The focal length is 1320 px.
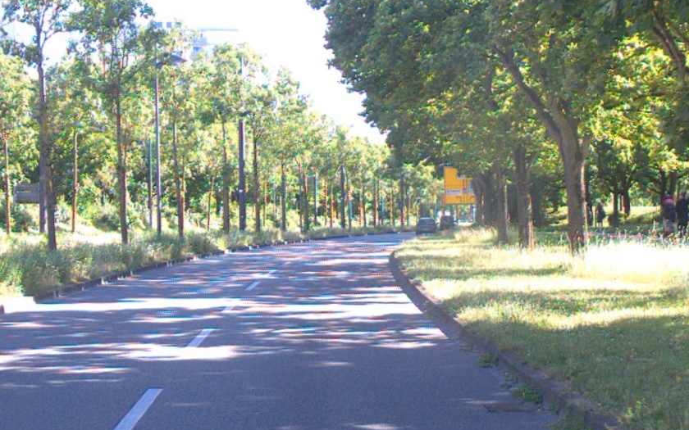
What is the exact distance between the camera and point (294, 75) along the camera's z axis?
68.2m

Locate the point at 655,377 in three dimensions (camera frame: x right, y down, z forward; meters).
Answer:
(2.42, 1.20, 10.43)

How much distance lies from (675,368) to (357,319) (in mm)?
8778

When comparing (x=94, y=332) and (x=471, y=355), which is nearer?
(x=471, y=355)

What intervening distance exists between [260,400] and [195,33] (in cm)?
3872

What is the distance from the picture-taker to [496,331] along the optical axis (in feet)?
49.2

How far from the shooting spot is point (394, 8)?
1141 inches

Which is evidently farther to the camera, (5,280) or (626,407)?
(5,280)

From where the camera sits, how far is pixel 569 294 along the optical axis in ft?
67.5

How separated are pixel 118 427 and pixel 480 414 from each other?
2.77 metres

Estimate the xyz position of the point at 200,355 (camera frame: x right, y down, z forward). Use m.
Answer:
(-1.56, 1.44, 14.29)

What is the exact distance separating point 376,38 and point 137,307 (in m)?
9.33

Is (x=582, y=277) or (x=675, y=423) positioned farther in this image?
(x=582, y=277)

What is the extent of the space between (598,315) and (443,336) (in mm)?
1941

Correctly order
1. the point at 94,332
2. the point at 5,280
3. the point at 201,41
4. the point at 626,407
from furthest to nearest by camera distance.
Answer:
the point at 201,41
the point at 5,280
the point at 94,332
the point at 626,407

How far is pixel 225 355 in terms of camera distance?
1423 cm

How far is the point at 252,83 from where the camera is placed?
58205 mm

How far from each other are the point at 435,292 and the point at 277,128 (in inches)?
2256

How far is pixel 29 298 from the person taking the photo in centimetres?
2184

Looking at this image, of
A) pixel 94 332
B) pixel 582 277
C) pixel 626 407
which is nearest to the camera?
pixel 626 407

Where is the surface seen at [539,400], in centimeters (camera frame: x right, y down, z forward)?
(161, 147, 1102)

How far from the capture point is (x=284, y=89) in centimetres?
6658

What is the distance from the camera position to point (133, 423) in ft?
31.8
